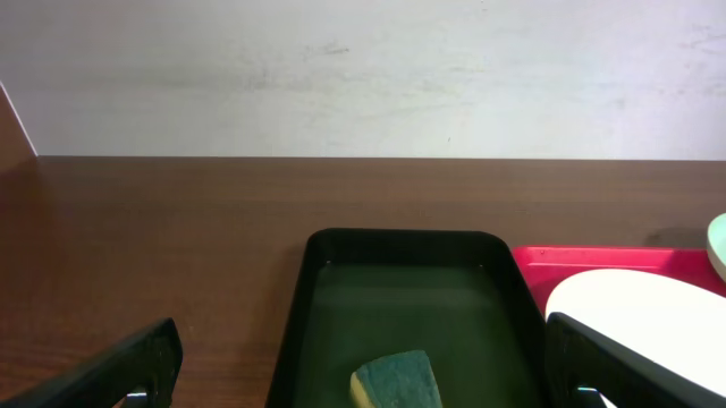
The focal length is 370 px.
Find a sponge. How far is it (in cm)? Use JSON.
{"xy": [391, 381], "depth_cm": 23.1}
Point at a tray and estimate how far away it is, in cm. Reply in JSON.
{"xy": [550, 264], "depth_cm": 37.9}
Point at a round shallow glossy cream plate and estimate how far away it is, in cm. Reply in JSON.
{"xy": [653, 312], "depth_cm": 32.0}
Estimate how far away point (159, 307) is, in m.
0.327
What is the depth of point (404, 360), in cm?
24.4
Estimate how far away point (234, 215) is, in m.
0.462
